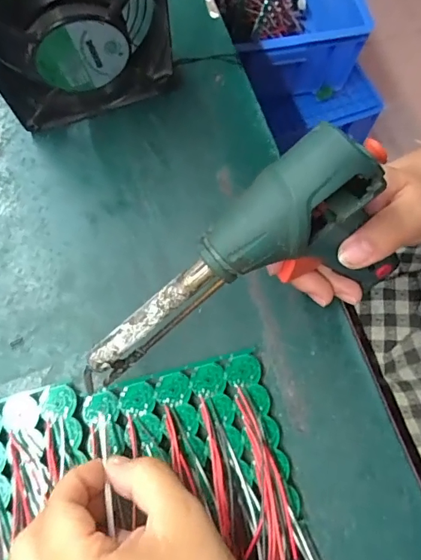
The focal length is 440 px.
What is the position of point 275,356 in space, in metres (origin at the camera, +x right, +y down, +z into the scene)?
(0.041, 0.047, 0.288)

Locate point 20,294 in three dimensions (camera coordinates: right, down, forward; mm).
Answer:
(-125, 9, 293)

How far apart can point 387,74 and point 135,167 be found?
1543mm

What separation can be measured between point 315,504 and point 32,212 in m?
0.26

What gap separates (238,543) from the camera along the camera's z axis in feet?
0.82

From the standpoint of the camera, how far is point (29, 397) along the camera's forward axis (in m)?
0.27

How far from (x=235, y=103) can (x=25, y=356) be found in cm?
23.9

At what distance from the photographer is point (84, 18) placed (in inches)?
9.70

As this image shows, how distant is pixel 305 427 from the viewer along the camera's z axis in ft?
0.91

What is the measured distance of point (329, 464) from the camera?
10.72 inches

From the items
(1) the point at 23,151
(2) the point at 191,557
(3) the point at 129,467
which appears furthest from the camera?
(1) the point at 23,151

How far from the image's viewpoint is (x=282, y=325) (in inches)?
11.52

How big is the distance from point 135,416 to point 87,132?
210mm

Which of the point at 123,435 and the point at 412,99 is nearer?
the point at 123,435

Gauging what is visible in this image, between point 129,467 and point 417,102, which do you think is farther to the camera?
point 417,102

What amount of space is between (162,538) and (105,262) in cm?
16.6

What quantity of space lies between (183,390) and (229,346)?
39 mm

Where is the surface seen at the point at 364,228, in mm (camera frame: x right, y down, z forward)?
(80, -27, 230)

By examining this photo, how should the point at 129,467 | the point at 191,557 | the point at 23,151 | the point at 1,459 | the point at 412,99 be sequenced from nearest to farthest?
the point at 191,557, the point at 129,467, the point at 1,459, the point at 23,151, the point at 412,99

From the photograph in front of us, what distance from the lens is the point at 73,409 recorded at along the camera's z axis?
270mm

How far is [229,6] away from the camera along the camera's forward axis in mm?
706

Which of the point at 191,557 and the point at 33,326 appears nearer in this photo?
the point at 191,557

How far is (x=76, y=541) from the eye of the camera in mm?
193
